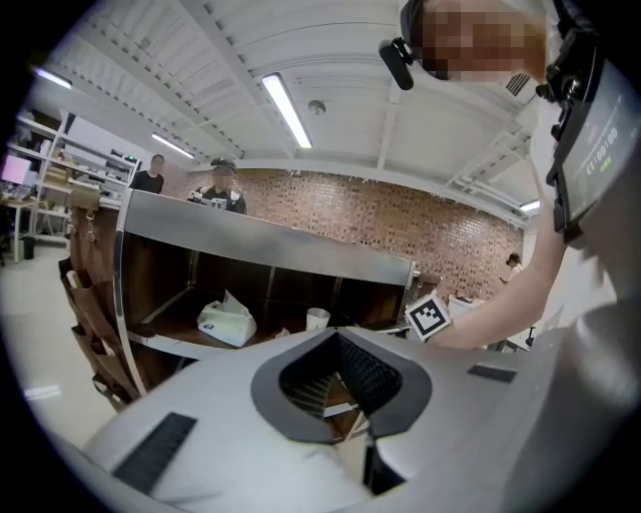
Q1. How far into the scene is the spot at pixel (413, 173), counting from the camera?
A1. 6.8 feet

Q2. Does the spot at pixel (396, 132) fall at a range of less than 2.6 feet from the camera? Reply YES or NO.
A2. NO

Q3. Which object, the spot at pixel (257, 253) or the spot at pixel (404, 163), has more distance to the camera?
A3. the spot at pixel (404, 163)

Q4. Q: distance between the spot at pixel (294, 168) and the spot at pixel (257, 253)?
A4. 8.6 feet

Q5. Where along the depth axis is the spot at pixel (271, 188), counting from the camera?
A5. 8.0 feet

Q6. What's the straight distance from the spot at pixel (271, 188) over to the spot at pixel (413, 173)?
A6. 7.8 feet

